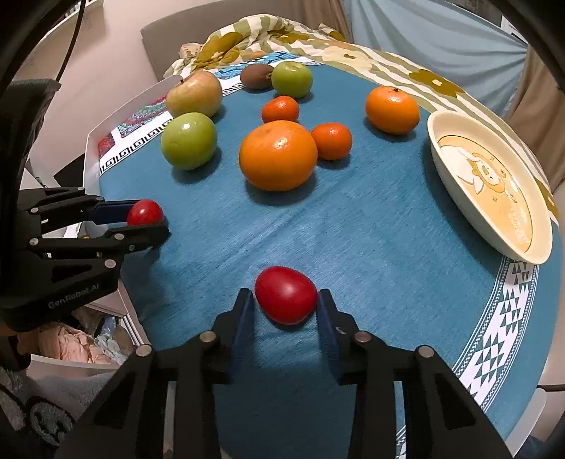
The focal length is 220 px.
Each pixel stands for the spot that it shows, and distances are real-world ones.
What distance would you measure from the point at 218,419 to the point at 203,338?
77 mm

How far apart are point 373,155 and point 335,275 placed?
12.1cm

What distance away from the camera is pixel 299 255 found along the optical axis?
0.460ft

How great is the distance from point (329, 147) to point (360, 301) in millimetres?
115

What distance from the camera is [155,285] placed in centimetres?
13.7

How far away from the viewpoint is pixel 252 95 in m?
0.247

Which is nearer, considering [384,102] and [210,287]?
[210,287]

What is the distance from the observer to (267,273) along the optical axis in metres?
0.117

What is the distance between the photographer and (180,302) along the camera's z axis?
13.1 centimetres

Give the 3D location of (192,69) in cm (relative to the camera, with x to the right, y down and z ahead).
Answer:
(-44.8, -85.2, 74.5)

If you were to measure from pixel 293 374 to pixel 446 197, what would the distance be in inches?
7.39

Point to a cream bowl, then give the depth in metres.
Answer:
[459, 155], 0.168 metres

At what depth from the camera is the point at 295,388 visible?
0.104 metres

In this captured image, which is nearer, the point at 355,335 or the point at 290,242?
the point at 355,335

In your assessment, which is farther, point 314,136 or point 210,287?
point 314,136

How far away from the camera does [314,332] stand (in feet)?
0.389

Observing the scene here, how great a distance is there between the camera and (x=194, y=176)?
18.3 centimetres

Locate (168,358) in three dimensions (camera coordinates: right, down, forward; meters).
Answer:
(-0.045, 0.046, 0.067)
